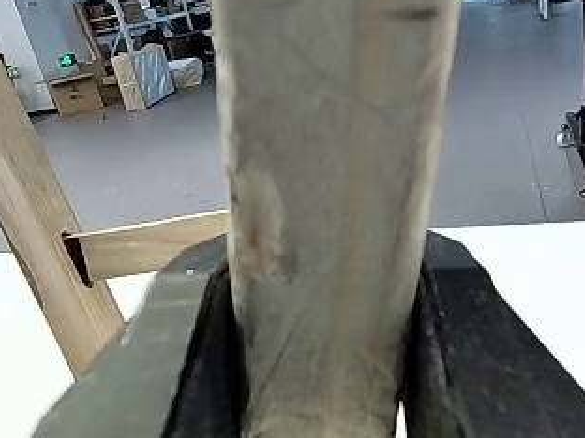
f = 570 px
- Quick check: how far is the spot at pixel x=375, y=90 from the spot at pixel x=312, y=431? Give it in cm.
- 4.8 cm
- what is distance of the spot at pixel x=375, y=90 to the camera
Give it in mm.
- 60 mm
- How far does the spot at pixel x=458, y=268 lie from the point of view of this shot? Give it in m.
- 0.075 m
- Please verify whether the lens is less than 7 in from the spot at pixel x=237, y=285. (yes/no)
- yes
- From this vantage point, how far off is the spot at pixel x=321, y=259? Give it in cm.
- 6.7 cm
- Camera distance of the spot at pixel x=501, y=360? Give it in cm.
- 6.1 cm
